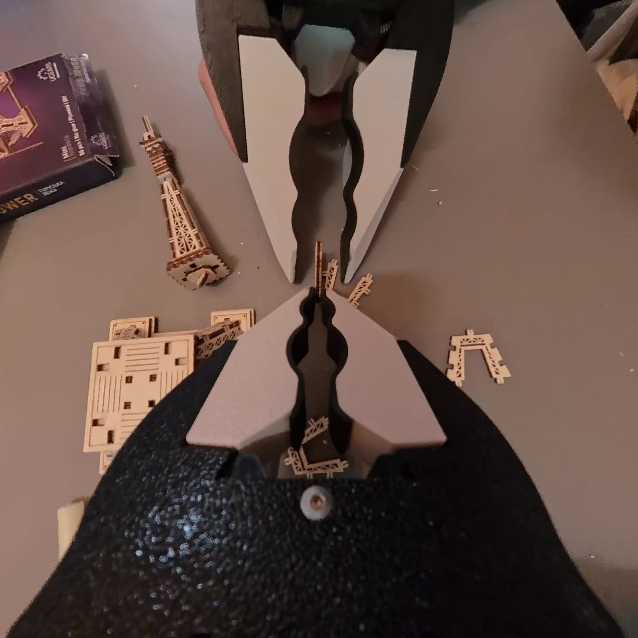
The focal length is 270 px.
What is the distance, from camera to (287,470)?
14.4 cm

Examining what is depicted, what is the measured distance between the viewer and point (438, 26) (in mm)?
104

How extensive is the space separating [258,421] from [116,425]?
8.7 cm

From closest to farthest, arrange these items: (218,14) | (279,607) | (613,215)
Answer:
(279,607) → (218,14) → (613,215)

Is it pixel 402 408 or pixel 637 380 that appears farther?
pixel 637 380

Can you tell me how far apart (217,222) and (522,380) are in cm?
20.7

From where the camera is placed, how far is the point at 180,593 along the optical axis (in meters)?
0.04

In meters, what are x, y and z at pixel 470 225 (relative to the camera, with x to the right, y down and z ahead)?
(0.097, -0.060, 0.171)

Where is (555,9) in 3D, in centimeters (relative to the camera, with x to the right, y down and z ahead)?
(18.0, -23.5, 20.3)

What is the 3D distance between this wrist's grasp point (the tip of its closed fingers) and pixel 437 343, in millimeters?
75

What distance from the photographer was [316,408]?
0.15 m

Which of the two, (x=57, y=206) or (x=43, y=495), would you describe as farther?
(x=57, y=206)

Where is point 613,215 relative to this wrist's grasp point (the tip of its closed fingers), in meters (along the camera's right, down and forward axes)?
(0.187, -0.051, 0.017)

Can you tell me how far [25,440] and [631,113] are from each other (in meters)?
0.48

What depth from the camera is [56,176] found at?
16.3 cm

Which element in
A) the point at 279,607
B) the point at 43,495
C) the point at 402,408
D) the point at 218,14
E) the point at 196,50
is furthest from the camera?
the point at 196,50

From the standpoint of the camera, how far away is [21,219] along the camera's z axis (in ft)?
0.57

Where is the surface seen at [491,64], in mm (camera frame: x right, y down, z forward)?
(125, -185, 194)

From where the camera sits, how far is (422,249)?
16.8 cm

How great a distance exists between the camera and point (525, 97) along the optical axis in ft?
0.62

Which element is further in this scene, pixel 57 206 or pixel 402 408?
pixel 57 206

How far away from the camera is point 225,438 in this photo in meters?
0.07

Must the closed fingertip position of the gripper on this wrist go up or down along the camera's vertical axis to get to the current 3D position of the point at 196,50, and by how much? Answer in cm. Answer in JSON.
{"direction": "up", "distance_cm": 18.7}

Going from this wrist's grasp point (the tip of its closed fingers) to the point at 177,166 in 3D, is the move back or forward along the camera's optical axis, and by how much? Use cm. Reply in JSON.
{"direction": "forward", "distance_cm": 2.9}

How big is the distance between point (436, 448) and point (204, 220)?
178 mm

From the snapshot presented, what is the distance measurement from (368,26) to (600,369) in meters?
0.20

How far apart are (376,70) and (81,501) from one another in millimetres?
248
